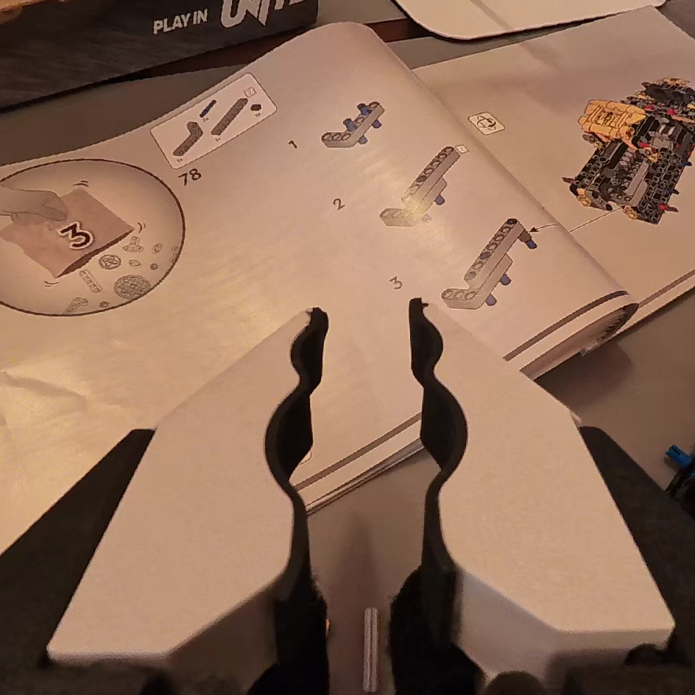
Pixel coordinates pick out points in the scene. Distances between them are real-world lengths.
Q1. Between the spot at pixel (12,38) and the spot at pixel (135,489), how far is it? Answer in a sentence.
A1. A string stretched from the spot at pixel (135,489) to the spot at pixel (12,38) would measure 25.8 centimeters.

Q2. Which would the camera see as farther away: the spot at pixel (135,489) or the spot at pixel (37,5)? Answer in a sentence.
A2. Checking the spot at pixel (135,489) against the spot at pixel (37,5), the farther from the camera turns out to be the spot at pixel (37,5).

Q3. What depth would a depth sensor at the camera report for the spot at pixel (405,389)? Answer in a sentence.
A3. In this image, the depth of the spot at pixel (405,389) is roughly 21.7 centimeters.

